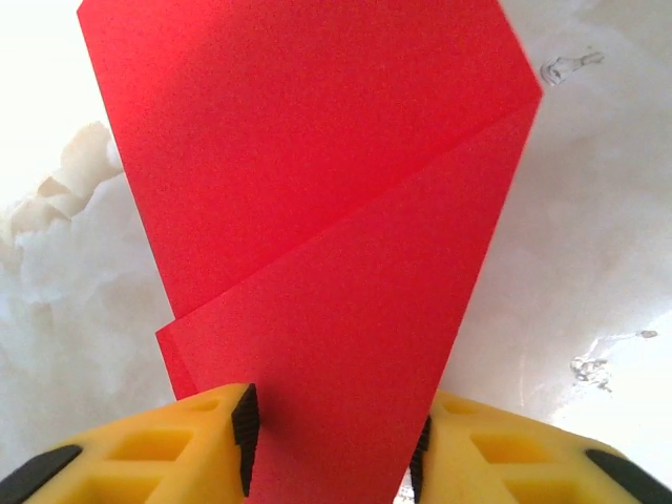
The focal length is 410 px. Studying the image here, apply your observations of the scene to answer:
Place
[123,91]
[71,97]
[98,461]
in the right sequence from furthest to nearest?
[71,97] → [123,91] → [98,461]

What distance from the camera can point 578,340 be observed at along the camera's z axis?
0.105 m

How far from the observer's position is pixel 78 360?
153 mm

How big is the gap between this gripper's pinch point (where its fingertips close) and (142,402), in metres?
0.085

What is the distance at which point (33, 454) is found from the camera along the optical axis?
15.9cm

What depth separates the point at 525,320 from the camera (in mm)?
108

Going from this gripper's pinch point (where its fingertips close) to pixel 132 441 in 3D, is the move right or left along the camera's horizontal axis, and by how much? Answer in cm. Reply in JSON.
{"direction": "left", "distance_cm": 3.3}

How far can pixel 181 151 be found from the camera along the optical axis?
0.122 m

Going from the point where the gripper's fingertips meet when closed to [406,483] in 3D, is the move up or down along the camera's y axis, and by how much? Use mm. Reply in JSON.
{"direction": "down", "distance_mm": 31}

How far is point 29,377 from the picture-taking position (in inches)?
6.29

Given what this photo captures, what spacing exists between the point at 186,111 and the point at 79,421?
0.120 m

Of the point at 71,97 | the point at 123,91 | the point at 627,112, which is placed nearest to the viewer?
the point at 627,112

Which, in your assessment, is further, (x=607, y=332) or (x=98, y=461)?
(x=607, y=332)

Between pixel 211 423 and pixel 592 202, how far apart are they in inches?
4.04

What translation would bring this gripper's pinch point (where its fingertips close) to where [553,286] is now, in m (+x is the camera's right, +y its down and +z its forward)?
(0.058, -0.026, 0.013)

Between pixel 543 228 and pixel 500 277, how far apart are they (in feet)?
0.055

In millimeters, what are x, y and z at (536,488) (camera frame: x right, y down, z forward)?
(29, 33, 58)

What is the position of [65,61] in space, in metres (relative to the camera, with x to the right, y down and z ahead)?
(-0.101, -0.074, 0.156)

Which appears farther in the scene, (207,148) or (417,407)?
(207,148)

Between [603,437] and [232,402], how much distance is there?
0.303 feet

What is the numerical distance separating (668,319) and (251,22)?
0.130 meters

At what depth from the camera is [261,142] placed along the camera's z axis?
11.3 centimetres

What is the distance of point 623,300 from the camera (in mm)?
102

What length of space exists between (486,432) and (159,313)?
112 millimetres

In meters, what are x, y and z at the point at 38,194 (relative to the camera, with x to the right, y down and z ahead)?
(-0.113, -0.024, 0.159)

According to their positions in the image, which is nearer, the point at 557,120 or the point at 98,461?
the point at 98,461

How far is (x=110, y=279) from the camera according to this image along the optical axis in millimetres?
148
